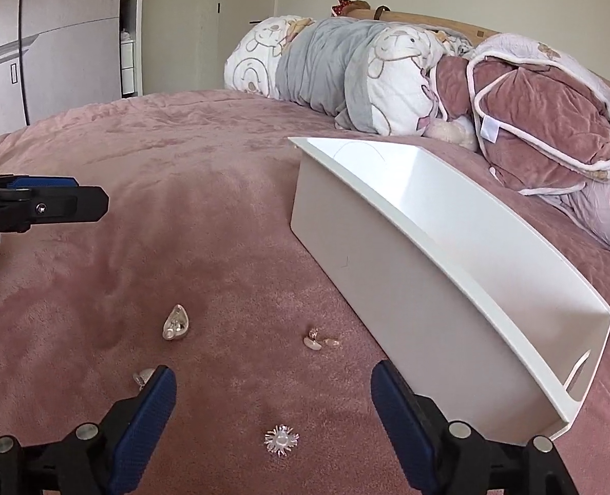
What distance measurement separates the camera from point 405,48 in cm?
63.0

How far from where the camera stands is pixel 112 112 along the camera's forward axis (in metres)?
0.802

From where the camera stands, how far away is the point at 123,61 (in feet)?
5.489

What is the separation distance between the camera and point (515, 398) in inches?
4.68

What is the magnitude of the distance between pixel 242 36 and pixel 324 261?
8.639 ft

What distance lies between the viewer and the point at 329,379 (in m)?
0.201

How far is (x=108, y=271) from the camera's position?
217 mm

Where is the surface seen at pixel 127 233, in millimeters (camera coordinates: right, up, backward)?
(-153, 16, -244)

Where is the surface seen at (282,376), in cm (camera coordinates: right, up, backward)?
(-1.4, -8.5, -19.6)

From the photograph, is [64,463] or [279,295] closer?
[64,463]

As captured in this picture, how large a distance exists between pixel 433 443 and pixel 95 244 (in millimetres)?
270

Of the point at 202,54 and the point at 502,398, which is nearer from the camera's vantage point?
the point at 502,398

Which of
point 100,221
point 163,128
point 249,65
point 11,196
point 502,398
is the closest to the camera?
point 11,196

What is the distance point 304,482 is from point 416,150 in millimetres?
349

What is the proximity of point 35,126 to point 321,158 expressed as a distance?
1.023 m

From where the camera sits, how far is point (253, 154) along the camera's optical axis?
16.98 inches

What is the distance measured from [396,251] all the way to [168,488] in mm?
192

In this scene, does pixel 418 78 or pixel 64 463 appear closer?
pixel 64 463

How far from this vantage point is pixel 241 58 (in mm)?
1104

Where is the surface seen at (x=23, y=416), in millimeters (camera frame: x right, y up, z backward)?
(-173, -100, -114)

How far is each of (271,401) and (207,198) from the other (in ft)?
0.675

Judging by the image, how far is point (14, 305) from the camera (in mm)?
159

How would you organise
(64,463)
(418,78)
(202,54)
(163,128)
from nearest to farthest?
(64,463) < (418,78) < (163,128) < (202,54)
